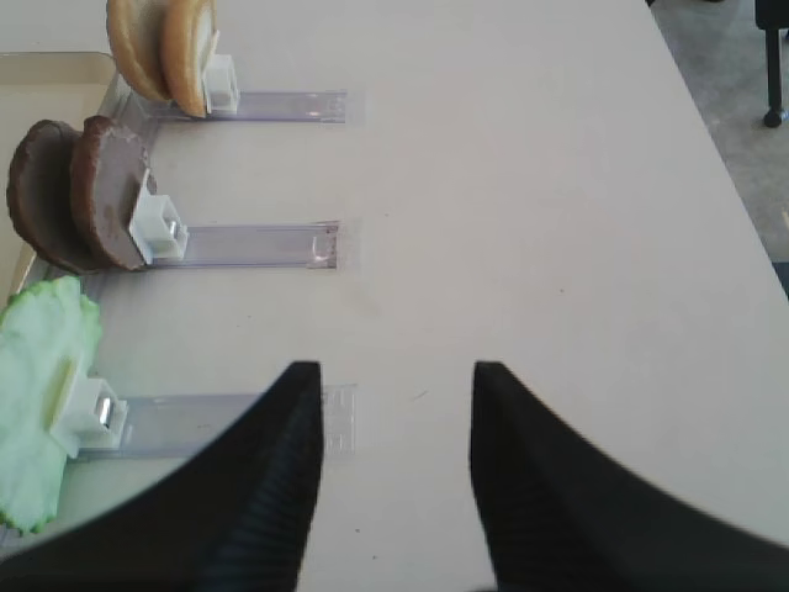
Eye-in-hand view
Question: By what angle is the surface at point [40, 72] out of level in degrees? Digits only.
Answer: 50

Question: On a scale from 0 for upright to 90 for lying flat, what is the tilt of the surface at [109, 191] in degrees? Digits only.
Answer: 0

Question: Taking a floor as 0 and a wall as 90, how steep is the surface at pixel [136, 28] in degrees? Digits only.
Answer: 77

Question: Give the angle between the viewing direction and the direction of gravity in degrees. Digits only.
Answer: 35

